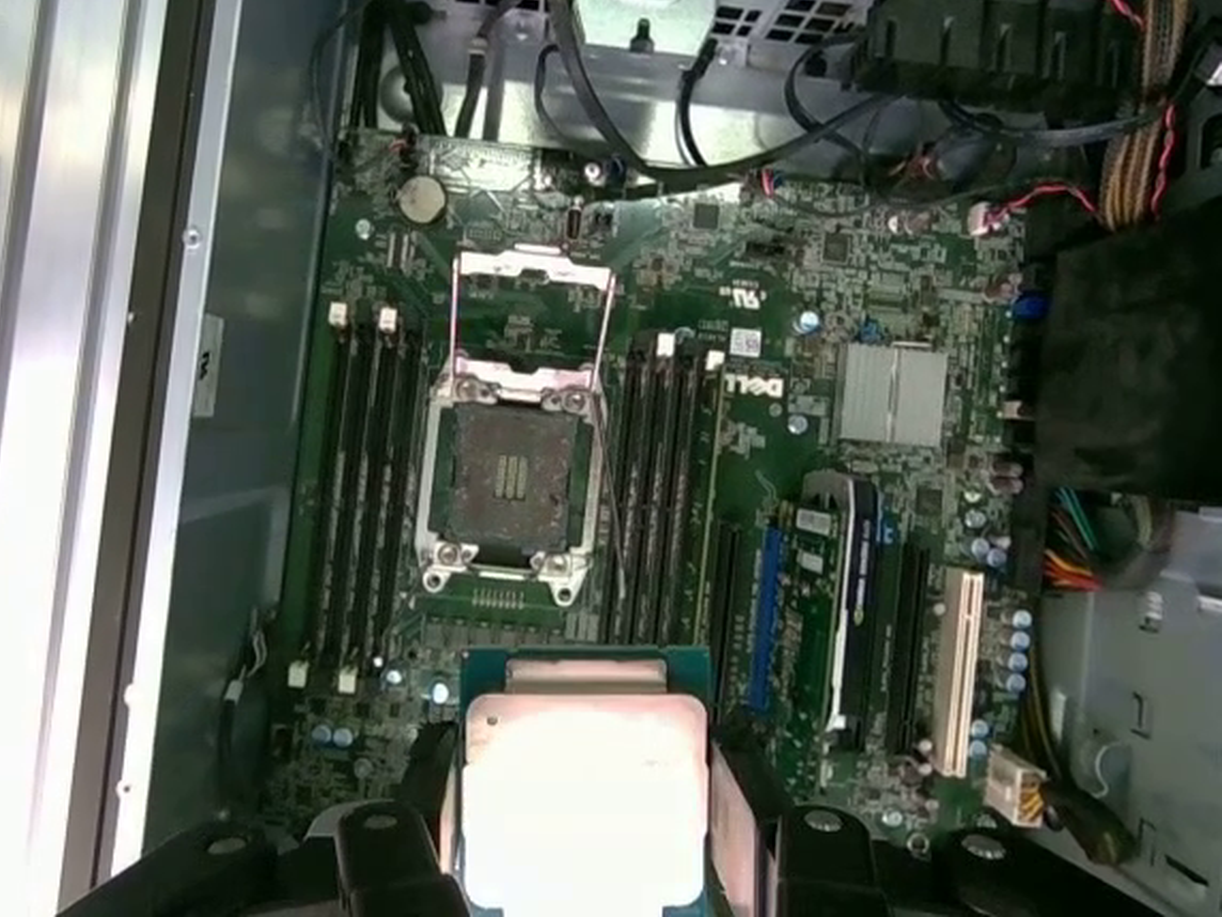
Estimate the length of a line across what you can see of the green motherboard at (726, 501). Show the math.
Actual span ≈ 30.9 cm
Edges: (297, 477), (1008, 517)
Span in the image = sqrt((1008 - 297)^2 + (517 - 477)^2) = 712 px
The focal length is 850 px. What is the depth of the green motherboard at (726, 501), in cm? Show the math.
Distance = focal length * actual span / span in the image = 850 * 30.9 / 712 = 36.9 cm
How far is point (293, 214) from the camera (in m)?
0.317
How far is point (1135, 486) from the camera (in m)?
0.291
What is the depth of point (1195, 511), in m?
0.290
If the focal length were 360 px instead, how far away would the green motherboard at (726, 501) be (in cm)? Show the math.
Distance = focal length * actual span / span in the image = 360 * 30.9 / 712 = 15.6 cm
